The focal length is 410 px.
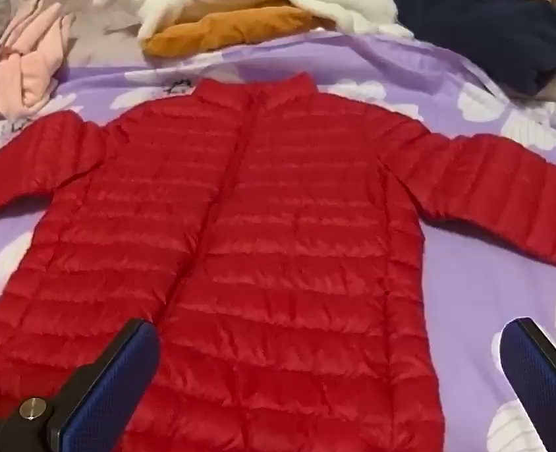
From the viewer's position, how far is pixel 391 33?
1.942ft

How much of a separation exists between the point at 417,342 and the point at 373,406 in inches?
2.52

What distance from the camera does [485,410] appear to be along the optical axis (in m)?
0.245

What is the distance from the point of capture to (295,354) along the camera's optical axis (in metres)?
0.279

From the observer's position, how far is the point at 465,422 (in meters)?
0.242

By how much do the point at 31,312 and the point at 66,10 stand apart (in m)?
1.082

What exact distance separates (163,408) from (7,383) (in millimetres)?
138

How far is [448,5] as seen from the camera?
56.1 centimetres

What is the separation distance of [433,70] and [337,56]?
15.5 centimetres

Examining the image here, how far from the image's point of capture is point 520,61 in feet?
1.618

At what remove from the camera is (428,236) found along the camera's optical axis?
14.75 inches

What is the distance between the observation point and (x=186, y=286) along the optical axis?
1.072 ft

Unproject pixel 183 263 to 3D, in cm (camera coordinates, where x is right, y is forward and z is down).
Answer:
(-8.2, 34.5, 3.3)

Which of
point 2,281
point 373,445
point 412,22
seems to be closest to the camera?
point 373,445

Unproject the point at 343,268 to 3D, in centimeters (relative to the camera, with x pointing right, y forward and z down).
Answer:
(5.4, 33.5, 3.6)

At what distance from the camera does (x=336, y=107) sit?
529 millimetres

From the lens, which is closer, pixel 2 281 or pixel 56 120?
pixel 2 281

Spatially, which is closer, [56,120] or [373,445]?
[373,445]

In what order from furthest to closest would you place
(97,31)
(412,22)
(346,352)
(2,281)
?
(97,31) > (412,22) > (2,281) > (346,352)

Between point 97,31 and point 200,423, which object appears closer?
point 200,423

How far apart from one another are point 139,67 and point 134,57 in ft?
0.106

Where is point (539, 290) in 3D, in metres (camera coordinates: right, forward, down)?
(0.232, 0.309, 0.062)

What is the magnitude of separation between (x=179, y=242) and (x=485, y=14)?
0.566 meters
